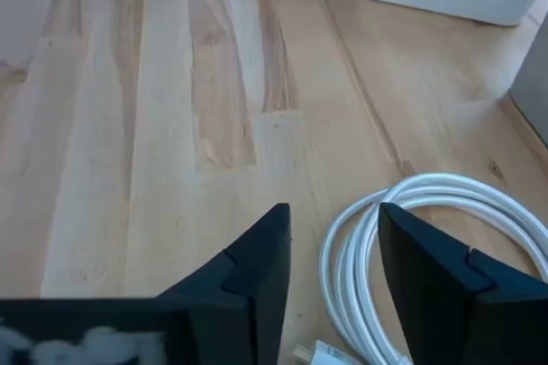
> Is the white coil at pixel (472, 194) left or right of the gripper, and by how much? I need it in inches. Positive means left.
-4.0
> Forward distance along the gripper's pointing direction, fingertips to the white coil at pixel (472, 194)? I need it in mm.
130
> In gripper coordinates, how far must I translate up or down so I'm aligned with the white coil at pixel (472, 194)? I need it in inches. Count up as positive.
-2.1
